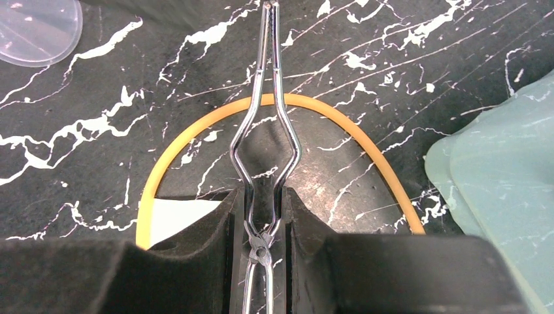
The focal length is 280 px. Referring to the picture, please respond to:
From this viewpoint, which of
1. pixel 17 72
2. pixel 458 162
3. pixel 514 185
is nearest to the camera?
pixel 514 185

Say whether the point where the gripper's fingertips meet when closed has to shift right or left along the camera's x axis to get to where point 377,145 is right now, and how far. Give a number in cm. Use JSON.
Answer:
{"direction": "right", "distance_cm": 7.6}

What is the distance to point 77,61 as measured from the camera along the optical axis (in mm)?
186

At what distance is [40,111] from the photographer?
18.5 cm

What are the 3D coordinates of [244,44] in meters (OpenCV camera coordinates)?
(-0.023, -0.077, 0.190)

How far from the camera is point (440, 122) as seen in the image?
19.4 cm

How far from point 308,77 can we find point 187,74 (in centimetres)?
8.1

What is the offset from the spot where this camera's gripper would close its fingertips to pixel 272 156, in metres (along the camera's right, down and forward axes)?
(0.004, -0.020, 0.040)

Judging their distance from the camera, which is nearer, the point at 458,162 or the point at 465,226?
the point at 458,162

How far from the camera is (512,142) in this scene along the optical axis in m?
0.11

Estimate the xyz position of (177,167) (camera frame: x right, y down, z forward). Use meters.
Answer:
(-0.066, 0.005, 0.187)

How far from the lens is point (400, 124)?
193mm

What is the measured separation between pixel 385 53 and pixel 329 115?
2.31 inches

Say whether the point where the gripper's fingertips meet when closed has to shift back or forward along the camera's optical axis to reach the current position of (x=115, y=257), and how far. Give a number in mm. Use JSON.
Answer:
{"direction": "back", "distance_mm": 116}

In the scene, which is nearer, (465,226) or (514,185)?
(514,185)

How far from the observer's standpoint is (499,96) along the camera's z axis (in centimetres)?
19.6

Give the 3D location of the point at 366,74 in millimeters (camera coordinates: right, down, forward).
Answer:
(61, -58, 193)

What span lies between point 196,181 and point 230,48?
9.2cm

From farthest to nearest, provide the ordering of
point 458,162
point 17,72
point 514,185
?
1. point 17,72
2. point 458,162
3. point 514,185

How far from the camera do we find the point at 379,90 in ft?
0.63

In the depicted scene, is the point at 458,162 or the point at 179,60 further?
the point at 179,60

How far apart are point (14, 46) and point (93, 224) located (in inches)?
5.04

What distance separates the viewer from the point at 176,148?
186mm

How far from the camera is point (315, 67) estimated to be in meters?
0.19

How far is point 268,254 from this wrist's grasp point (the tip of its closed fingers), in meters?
0.05

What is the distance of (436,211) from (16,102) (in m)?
0.29

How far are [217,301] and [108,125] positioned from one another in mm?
159
